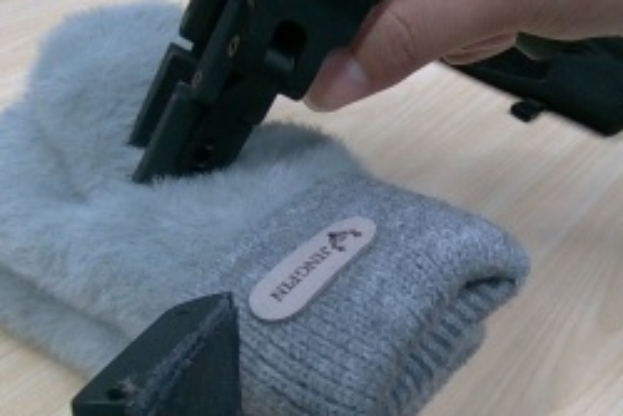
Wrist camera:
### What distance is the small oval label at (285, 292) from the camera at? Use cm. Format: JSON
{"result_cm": 12.3}

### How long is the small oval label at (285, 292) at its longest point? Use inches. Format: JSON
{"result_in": 1.4}

